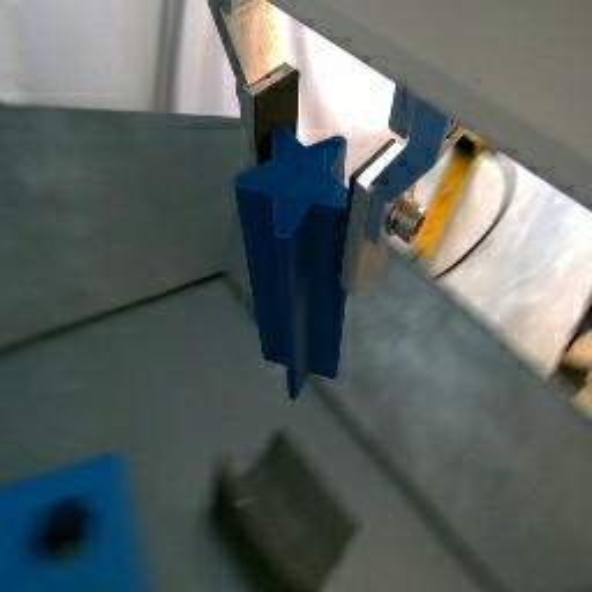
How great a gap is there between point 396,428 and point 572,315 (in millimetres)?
247

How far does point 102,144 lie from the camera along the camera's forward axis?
0.490 meters

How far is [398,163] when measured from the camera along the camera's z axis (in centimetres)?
9.6

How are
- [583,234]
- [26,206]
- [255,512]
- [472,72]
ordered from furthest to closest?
[583,234]
[26,206]
[255,512]
[472,72]

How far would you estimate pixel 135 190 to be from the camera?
52.1 centimetres

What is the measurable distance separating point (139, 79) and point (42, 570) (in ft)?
2.873

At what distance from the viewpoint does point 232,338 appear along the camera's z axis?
21.64 inches

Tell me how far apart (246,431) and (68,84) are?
73.7cm

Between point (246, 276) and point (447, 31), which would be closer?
point (447, 31)

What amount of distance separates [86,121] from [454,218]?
54.8 cm

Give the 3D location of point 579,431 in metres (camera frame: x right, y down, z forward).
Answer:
(0.359, 0.123, 0.444)

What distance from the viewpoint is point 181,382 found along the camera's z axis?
0.463 m

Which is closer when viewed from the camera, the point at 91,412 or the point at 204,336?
the point at 91,412

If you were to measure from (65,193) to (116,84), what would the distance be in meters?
0.520

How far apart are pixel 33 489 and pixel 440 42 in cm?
34.6

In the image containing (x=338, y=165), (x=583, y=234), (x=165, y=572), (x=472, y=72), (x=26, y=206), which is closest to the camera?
(x=472, y=72)

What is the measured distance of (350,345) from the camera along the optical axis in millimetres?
536

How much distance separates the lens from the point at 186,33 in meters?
0.878

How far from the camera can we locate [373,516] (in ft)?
1.424

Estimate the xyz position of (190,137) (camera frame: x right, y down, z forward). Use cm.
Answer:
(-16.1, -19.8, 59.3)

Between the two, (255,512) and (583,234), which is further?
(583,234)

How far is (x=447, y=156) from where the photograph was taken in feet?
1.838

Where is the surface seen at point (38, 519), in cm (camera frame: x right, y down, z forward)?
(-19.2, 12.7, 27.5)
